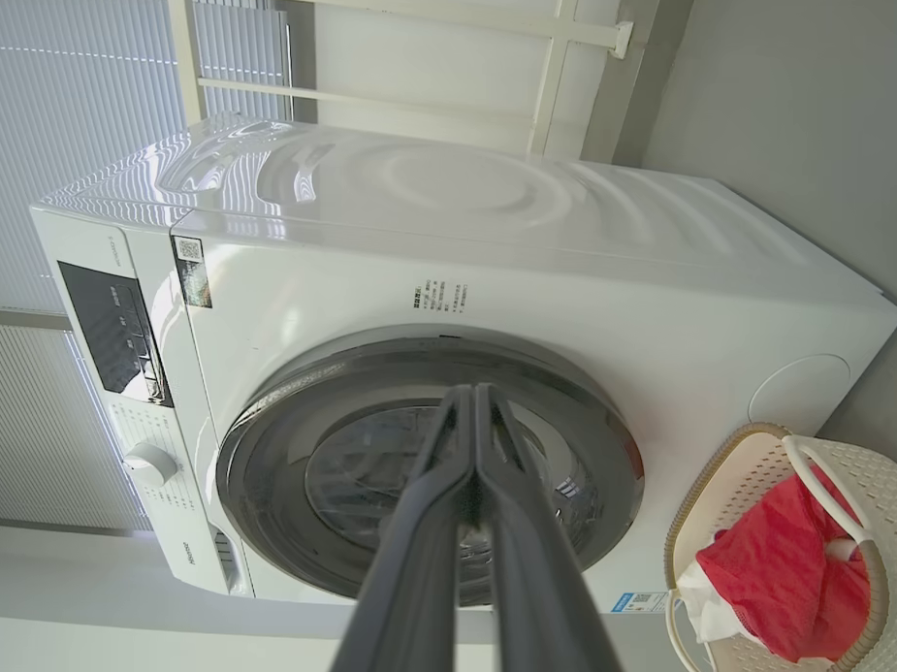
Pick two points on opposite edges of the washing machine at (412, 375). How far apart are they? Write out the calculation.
True span ~ 78.5 cm
Edges: (78, 339), (824, 420)
Apparent span = sqrt((824 - 78)**2 + (420 - 339)**2) = 750 px
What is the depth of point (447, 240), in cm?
44.1
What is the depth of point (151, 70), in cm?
117.5
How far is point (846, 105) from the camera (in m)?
0.57
